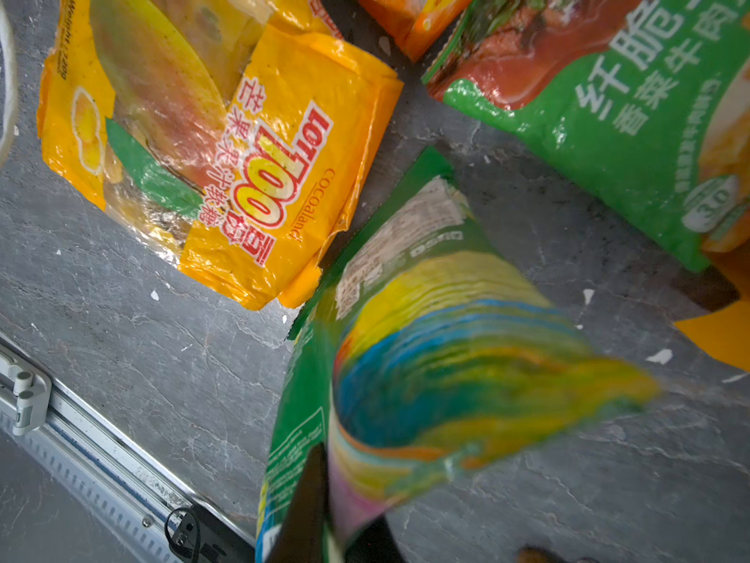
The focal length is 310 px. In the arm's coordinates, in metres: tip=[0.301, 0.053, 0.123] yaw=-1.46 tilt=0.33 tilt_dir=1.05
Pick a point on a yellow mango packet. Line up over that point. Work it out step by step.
Yellow mango packet: pixel (230, 174)
Going straight down, the gripper lands at: (380, 315)
Offset right in the picture: about -0.064 m
Offset up in the picture: about 0.079 m
Picture right, in the arm's axes = (cos(yaw), sin(yaw)) = (cos(-1.46), sin(-1.46)) = (0.111, -0.994)
Picture up, in the arm's axes = (-sin(yaw), cos(yaw)) = (0.994, 0.111)
Move = offset right * picture right + offset up * picture up = -0.064 * (0.111, -0.994) + 0.079 * (0.994, 0.111) = (0.071, 0.072) m
Goal = tip + move = (0.301, 0.053) + (0.071, 0.072) = (0.372, 0.125) m
Distance to move = sqrt(0.071^2 + 0.072^2) = 0.101 m
Lined up before the move (within 0.02 m)? 0.101 >= 0.02, so no
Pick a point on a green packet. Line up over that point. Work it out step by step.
Green packet: pixel (649, 95)
Going straight down, the gripper lands at: (380, 315)
Offset right in the picture: about 0.101 m
Offset up in the picture: about 0.104 m
Picture right, in the arm's axes = (cos(yaw), sin(yaw)) = (cos(-1.46), sin(-1.46)) = (0.111, -0.994)
Picture up, in the arm's axes = (-sin(yaw), cos(yaw)) = (0.994, 0.111)
Move = offset right * picture right + offset up * picture up = 0.101 * (0.111, -0.994) + 0.104 * (0.994, 0.111) = (0.115, -0.089) m
Goal = tip + move = (0.301, 0.053) + (0.115, -0.089) = (0.416, -0.036) m
Distance to move = sqrt(0.115^2 + (-0.089)^2) = 0.145 m
Lined up before the move (within 0.02 m)? 0.145 >= 0.02, so no
